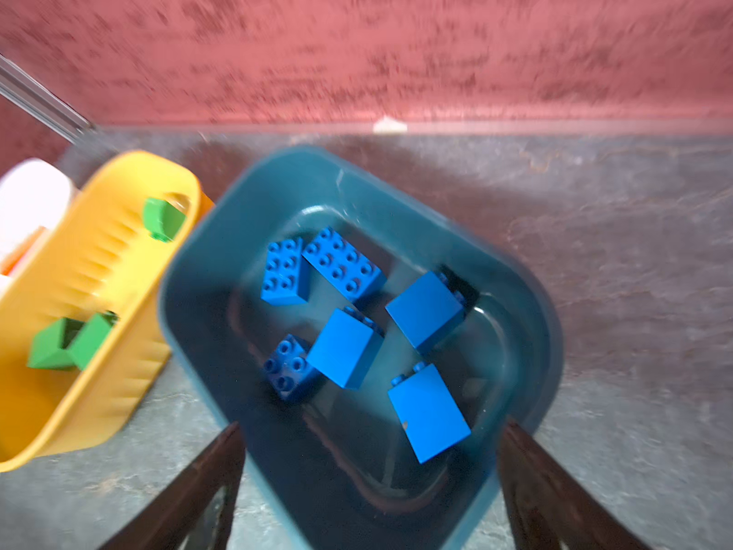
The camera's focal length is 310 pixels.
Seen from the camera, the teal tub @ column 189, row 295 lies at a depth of 0.241 metres.
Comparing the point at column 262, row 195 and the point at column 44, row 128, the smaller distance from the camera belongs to the point at column 262, row 195.
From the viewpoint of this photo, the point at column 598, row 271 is 0.204 metres away.
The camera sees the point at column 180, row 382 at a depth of 0.273 metres.
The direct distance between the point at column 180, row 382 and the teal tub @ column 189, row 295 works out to 0.084 metres.
